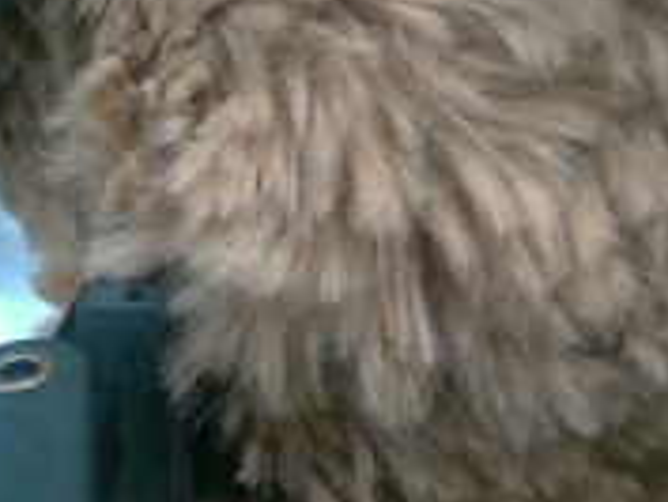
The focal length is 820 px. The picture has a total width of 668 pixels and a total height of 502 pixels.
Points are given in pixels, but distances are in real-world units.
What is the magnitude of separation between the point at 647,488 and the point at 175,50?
0.191 ft

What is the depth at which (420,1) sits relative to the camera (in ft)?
0.22

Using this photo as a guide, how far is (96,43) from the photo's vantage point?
0.08 metres

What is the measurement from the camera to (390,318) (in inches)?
2.72

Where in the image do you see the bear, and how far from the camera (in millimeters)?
(477,164), 66 millimeters

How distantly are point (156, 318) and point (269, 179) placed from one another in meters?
0.02

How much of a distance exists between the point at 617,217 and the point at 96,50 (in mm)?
51

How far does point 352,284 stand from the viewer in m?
0.07

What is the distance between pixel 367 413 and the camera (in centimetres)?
7.3

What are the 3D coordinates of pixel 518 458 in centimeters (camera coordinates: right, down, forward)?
(1.6, 1.8, 7.4)

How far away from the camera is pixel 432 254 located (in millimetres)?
68

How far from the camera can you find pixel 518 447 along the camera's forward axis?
0.239 ft

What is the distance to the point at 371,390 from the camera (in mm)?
71

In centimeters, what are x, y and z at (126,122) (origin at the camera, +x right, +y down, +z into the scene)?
(-2.0, -1.2, 7.7)
